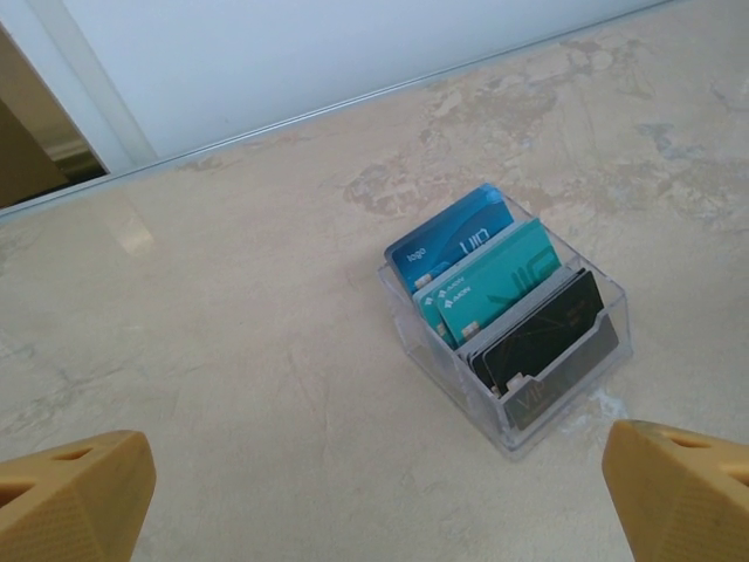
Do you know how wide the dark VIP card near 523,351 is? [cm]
2.8 cm
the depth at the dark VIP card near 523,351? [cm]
24.1 cm
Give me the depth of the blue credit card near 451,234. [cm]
27.5 cm
